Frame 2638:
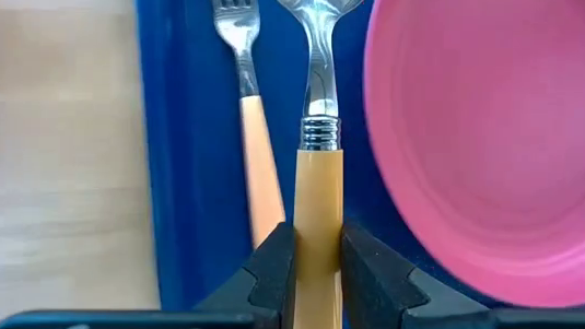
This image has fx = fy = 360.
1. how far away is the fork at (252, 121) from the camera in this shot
19.3 cm
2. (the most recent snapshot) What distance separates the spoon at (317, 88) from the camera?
10.1 cm
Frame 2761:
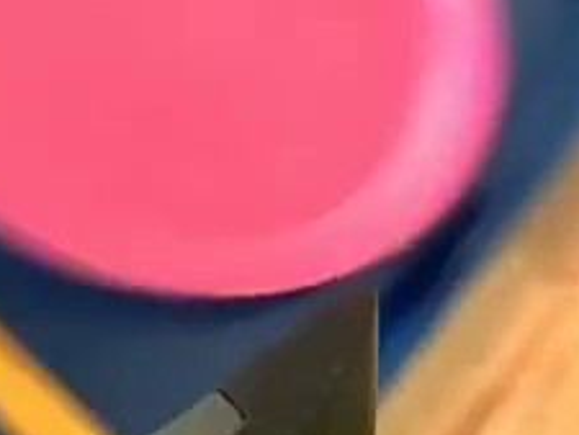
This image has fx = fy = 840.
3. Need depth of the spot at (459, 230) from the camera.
36.7 cm
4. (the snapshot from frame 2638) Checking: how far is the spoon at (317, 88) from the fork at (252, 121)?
9.6 cm
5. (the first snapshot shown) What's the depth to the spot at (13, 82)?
17.8 cm
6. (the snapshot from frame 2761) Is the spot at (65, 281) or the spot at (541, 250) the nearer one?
The spot at (65, 281)
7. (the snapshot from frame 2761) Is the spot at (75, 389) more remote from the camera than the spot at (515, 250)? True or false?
False
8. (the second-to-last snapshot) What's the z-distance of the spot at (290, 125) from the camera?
21.1 cm
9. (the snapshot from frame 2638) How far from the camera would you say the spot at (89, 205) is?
18.6 cm
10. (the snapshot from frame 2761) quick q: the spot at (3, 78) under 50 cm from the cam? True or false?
True
